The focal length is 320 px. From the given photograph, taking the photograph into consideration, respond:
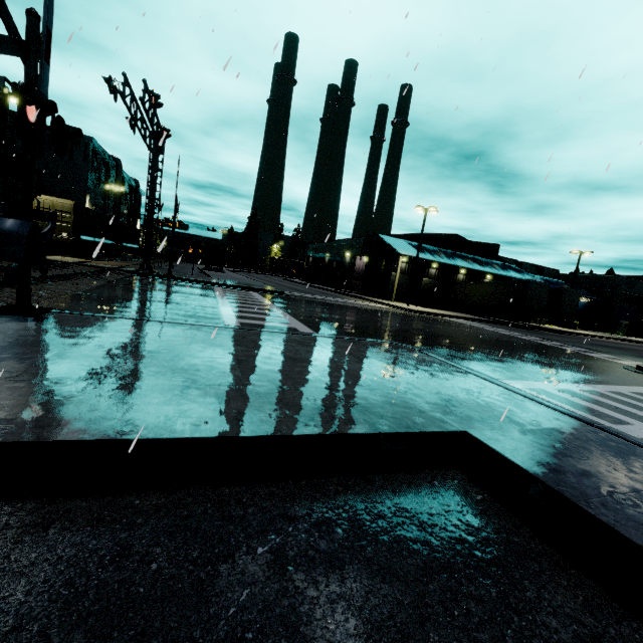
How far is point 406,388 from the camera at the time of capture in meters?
5.23

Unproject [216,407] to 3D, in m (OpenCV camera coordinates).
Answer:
(-1.13, 0.93, 3.46)

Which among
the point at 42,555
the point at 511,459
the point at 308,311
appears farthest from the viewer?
the point at 308,311

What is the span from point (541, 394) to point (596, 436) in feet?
10.2

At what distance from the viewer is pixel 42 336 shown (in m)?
4.89

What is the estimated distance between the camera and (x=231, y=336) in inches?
273

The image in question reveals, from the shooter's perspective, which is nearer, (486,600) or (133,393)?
(486,600)

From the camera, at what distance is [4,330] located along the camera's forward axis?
489 cm

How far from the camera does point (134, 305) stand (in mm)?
10055

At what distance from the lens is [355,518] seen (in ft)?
9.22

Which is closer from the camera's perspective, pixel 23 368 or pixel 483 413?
pixel 23 368

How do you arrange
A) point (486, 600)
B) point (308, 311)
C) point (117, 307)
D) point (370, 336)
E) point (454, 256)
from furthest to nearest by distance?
1. point (454, 256)
2. point (308, 311)
3. point (370, 336)
4. point (117, 307)
5. point (486, 600)

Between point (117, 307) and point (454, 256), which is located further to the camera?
point (454, 256)

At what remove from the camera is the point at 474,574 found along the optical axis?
96.0 inches

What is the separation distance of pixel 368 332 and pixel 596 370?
878 centimetres

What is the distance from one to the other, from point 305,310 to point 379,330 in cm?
429

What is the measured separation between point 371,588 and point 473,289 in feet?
125

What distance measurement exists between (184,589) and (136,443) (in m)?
1.17

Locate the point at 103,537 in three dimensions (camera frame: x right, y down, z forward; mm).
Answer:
(-1522, 1508, 2250)

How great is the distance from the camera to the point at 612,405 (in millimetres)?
7363

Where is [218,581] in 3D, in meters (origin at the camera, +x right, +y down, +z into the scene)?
(-0.66, 1.67, 2.07)

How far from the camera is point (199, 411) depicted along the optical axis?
10.9ft

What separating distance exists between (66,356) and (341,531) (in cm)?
407
